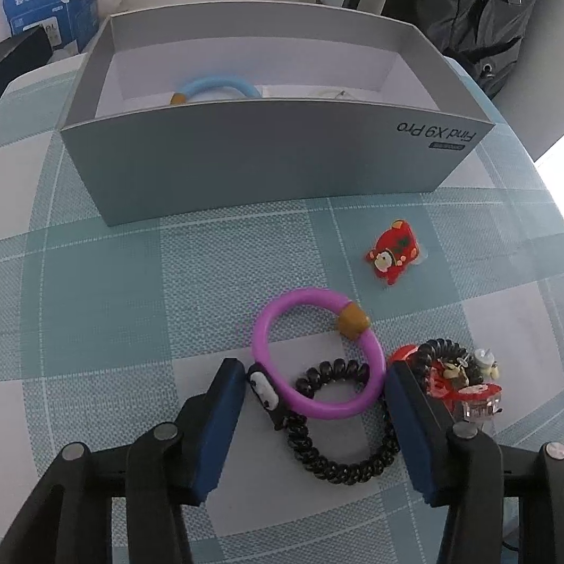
In this photo, of the small red charm at (394, 251) and the blue checked cloth, the one closer to the camera is the blue checked cloth.
The physical width of the small red charm at (394, 251) comes out to 1.8 cm.
From the grey box at (403, 121) to the blue checked cloth at (75, 328) it is 15.8 cm.
